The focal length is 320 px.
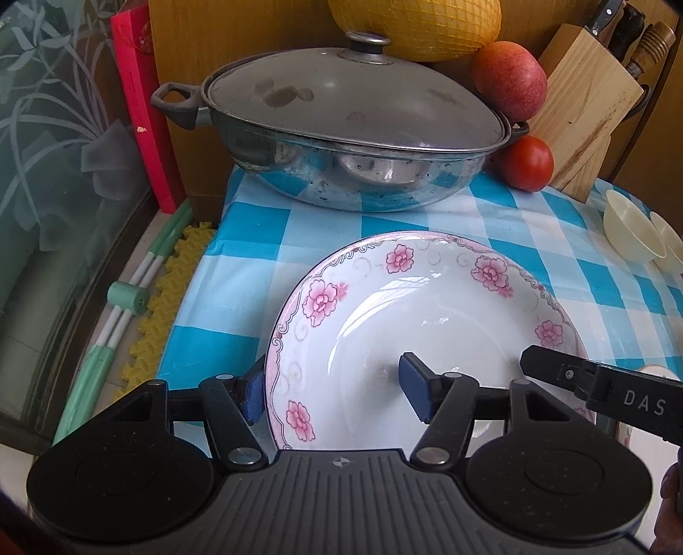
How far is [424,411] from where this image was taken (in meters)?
0.11

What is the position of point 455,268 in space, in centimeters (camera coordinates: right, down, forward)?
(7.3, -1.3, 19.4)

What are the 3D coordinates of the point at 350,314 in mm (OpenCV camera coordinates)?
(5, 14, 172)

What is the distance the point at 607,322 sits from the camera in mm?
215

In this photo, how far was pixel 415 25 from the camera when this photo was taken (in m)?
0.19

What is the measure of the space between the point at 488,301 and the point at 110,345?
0.57 m

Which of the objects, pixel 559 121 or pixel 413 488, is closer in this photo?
pixel 413 488

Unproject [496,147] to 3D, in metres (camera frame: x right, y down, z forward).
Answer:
(0.108, -0.098, 0.186)

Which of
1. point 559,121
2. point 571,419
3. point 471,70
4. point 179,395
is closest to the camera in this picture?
point 571,419

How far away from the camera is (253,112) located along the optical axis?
17.3 cm

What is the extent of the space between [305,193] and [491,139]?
0.14 meters

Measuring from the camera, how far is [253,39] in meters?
0.31

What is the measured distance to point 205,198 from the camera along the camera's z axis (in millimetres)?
564

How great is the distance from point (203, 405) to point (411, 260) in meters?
0.15

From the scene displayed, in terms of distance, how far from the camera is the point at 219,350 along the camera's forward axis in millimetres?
170

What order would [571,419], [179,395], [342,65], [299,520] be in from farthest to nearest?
[342,65] → [179,395] → [571,419] → [299,520]

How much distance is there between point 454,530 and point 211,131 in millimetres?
553

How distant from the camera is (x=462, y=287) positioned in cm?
19.4

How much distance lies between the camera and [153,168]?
1.860 ft

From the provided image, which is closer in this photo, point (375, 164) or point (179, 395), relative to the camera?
point (179, 395)

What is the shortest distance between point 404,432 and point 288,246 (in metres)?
0.14

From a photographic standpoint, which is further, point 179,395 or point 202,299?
point 202,299

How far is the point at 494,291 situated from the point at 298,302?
126 millimetres
